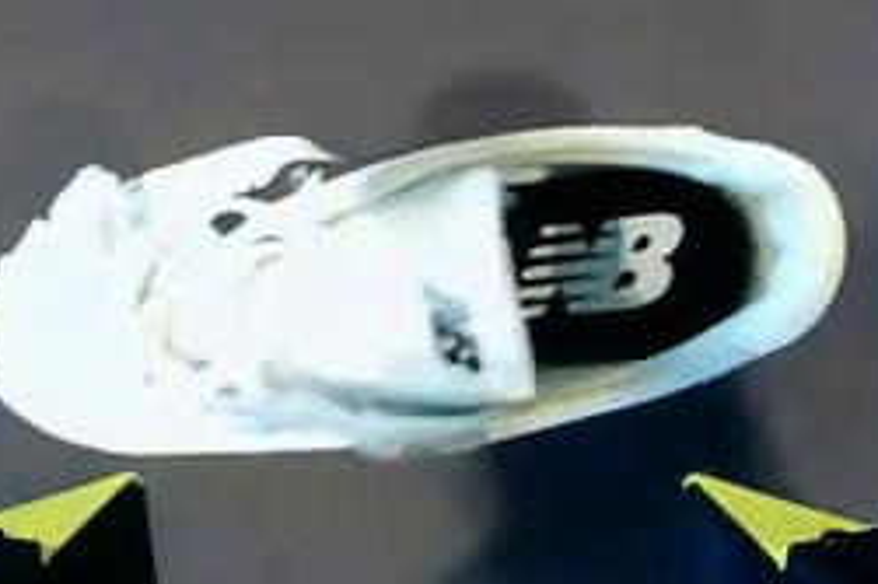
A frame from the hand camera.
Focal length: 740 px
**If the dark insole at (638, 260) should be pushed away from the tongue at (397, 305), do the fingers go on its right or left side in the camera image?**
left

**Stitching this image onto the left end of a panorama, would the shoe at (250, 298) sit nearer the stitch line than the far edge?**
no

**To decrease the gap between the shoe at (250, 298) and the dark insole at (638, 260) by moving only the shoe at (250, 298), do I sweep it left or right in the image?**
right

